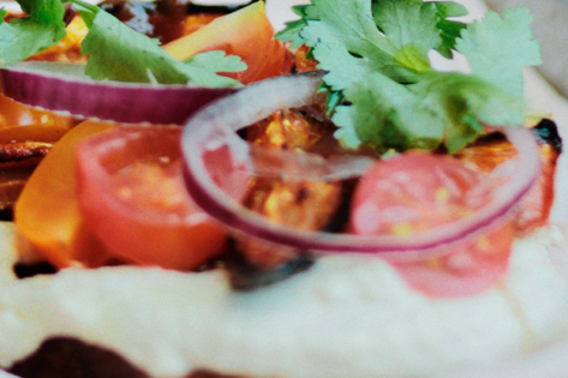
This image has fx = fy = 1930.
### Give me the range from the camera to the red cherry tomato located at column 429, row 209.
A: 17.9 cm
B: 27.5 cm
B

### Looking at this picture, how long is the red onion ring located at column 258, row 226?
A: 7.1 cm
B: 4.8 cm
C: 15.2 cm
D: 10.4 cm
B

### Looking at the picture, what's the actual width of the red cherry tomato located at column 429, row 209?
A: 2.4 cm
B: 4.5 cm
A

